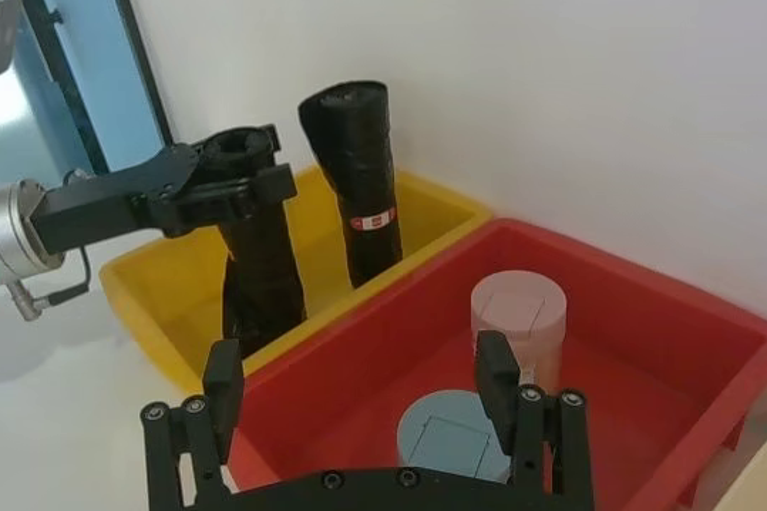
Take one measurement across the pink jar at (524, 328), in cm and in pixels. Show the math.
Real size ≈ 4.7 cm
Edge pixels: (471, 321), (564, 334)
Size in pixels = √((564 - 471)² + (334 - 321)²) = 94 px
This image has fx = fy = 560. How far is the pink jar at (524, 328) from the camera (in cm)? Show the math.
Distance = focal length × real size / size in pixels = 560 × 4.7 / 94 = 28.0 cm
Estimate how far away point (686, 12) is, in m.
0.253
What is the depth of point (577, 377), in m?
0.338
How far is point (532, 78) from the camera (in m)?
0.331
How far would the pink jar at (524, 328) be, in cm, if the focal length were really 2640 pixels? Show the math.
Distance = focal length × real size / size in pixels = 2640 × 4.7 / 94 = 132.0 cm
